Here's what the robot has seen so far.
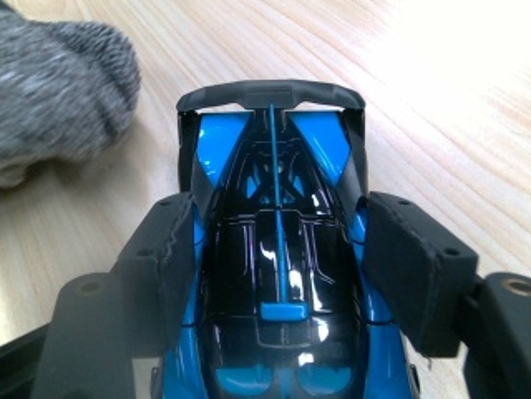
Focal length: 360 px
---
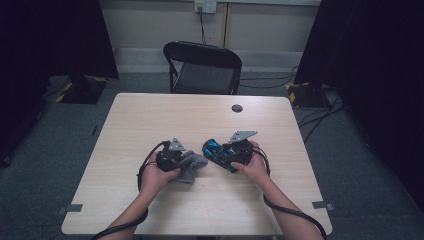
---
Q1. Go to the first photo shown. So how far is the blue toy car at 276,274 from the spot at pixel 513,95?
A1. 0.166 m

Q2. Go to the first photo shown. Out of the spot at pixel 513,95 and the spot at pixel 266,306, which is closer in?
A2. The spot at pixel 266,306

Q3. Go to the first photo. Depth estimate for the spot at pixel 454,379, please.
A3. 0.103 m

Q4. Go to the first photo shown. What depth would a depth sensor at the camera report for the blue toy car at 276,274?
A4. 0.086 m

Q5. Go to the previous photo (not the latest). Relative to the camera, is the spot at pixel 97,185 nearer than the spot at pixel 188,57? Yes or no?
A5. Yes

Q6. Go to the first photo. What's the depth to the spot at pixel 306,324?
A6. 0.082 m

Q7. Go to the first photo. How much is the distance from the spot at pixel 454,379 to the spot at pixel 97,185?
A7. 0.145 m

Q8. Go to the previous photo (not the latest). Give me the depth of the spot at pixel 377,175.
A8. 0.154 m

